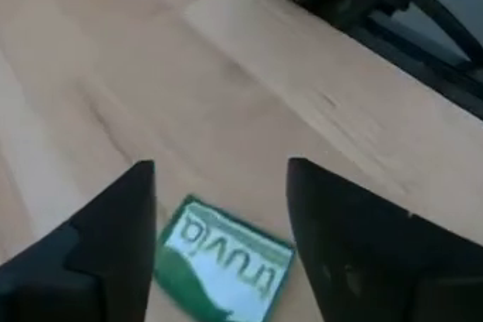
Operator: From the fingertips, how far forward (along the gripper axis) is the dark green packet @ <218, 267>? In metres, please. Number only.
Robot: 0.037
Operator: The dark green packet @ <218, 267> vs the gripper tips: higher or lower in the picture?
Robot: lower
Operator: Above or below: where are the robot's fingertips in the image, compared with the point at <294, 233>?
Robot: above
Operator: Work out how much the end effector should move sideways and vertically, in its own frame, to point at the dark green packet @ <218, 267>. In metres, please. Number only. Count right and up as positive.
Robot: (0.005, -0.061)
